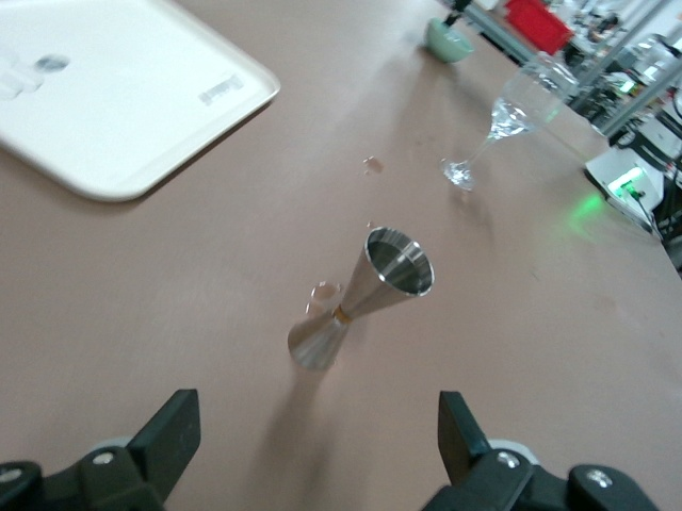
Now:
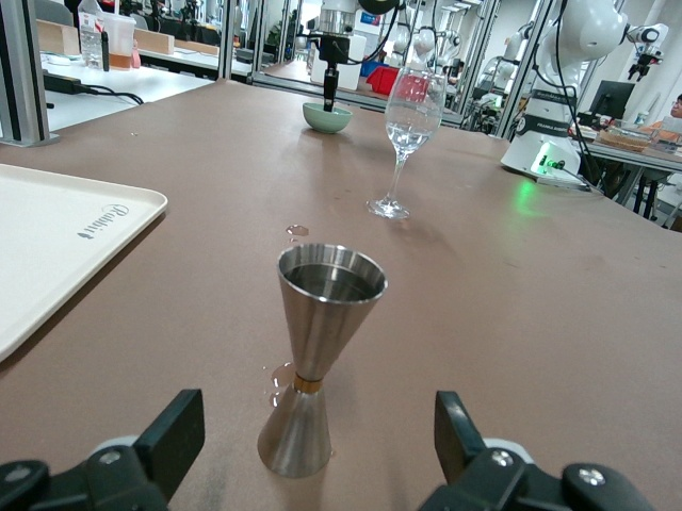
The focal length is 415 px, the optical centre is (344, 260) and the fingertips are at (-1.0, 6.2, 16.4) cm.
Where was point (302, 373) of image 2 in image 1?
[343, 309]
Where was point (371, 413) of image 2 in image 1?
[371, 348]
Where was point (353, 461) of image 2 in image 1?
[347, 374]
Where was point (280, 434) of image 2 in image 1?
[307, 337]
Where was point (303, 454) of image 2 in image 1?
[317, 356]
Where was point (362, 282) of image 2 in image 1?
[416, 277]
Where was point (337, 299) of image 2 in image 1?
[391, 281]
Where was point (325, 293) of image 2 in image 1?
[386, 269]
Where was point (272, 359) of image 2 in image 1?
[317, 275]
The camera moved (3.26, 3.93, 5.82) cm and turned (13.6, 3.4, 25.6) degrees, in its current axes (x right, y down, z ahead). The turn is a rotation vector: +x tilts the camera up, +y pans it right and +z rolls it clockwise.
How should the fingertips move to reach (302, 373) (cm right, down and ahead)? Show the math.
Same point in image 1: (343, 309)
Lens distortion: small
With the camera's turn undone = (343, 309) rotated by (-13.6, -3.4, -25.6) degrees = (363, 411)
Shift in x = 363 - 302 = 61 px
Pixels from centre = 363 - 344 = 19 px
Depth = (focal length * move right - pixels from centre * move ahead) / shift = (415 * 3.26 - 19 * 5.82) / 61 = (1352.9 - 110.58) / 61 = 1242.32 / 61 = 20.4 cm
Right of the camera = (x - centre x) * depth / focal length = (302 - 344) * 20.4 / 415 = -2.1 cm
Down from the camera = (y - centre y) * depth / focal length = (373 - 260) * 20.4 / 415 = 5.6 cm
Offset = (right, down, depth) - fingertips = (-2.1, 5.6, 20.4) - (-1.0, 6.2, 16.4) = (-1.1, -0.6, 4.0) cm
Would closing now pinch that exact spot? no
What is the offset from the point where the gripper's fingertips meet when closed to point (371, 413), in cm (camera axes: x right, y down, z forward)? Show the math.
Same point in image 1: (371, 348)
Lens distortion: small
With the camera's turn undone = (371, 348) rotated by (-13.6, -3.4, -25.6) degrees = (409, 437)
Shift in x = 409 - 371 = 38 px
Pixels from centre = 409 - 344 = 65 px
Depth = (focal length * move right - pixels from centre * move ahead) / shift = (415 * 3.26 - 65 * 5.82) / 38 = (1352.9 - 378.3) / 38 = 974.6 / 38 = 25.6 cm
Right of the camera = (x - centre x) * depth / focal length = (371 - 344) * 25.6 / 415 = 1.7 cm
Down from the camera = (y - centre y) * depth / focal length = (413 - 260) * 25.6 / 415 = 9.4 cm
Offset = (right, down, depth) - fingertips = (1.7, 9.4, 25.6) - (-1.0, 6.2, 16.4) = (2.7, 3.2, 9.2) cm
Would closing now pinch that exact spot? no
